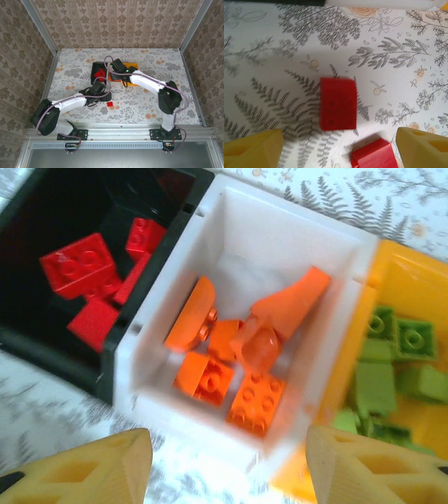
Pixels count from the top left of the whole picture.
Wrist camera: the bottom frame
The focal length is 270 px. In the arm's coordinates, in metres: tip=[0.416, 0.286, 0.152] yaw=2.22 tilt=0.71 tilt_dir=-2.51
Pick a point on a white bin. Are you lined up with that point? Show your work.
White bin: pixel (280, 231)
Where the gripper would land if lowered vertically: (226, 425)
Offset right in the picture ≈ 0.042 m
Offset up in the picture ≈ 0.135 m
Picture right, in the arm's axes = (cos(yaw), sin(yaw)) = (cos(2.22), sin(2.22)) = (-0.605, 0.797)
Picture up, in the arm's axes = (-sin(yaw), cos(yaw)) = (-0.797, -0.605)
Move = offset right * picture right + offset up * picture up = 0.042 * (-0.605, 0.797) + 0.135 * (-0.797, -0.605) = (-0.133, -0.048) m
Goal = tip + move = (0.416, 0.286) + (-0.133, -0.048) = (0.283, 0.238) m
Length of the move = sqrt((-0.133)^2 + (-0.048)^2) = 0.141 m
Lined up (within 0.02 m)? 0.141 >= 0.02, so no
